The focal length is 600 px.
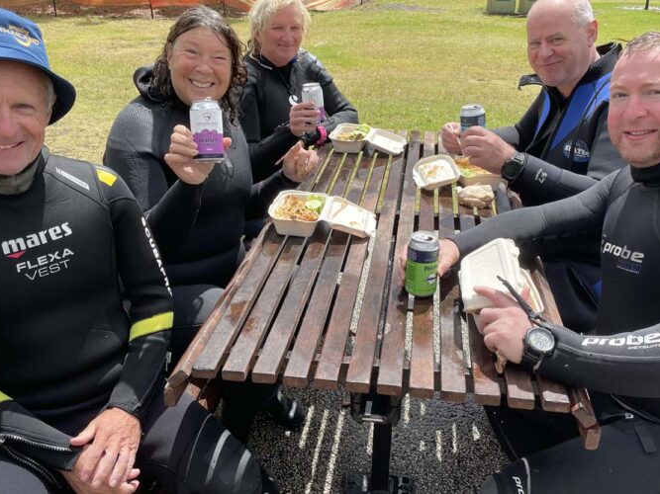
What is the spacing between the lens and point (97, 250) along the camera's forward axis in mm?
2088

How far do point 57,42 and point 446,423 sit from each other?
1568 cm

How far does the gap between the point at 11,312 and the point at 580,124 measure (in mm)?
2623

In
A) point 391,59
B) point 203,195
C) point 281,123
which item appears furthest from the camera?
point 391,59

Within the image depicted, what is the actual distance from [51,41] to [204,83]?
15.2 m

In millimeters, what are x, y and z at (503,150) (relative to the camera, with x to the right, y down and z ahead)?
(839, -467, 2912)

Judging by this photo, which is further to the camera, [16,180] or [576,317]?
[576,317]

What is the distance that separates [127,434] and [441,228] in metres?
1.65

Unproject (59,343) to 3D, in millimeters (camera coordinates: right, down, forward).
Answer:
(-915, 327, 2029)

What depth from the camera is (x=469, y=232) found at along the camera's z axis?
250cm

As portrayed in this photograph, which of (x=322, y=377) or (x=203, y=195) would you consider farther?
(x=203, y=195)

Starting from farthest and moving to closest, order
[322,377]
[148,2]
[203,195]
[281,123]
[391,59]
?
1. [148,2]
2. [391,59]
3. [281,123]
4. [203,195]
5. [322,377]

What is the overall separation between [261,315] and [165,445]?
55 centimetres

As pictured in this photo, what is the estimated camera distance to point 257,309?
85.1 inches

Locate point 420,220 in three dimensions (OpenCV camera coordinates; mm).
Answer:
(442, -129, 2951)

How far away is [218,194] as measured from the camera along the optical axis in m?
2.80

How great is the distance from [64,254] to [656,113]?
2015 millimetres

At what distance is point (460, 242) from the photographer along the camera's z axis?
2463 mm

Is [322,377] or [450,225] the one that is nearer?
[322,377]

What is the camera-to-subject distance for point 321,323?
2.07 m

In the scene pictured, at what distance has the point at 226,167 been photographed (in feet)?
9.36

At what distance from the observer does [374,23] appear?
1919 cm

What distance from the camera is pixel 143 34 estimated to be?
1709 cm
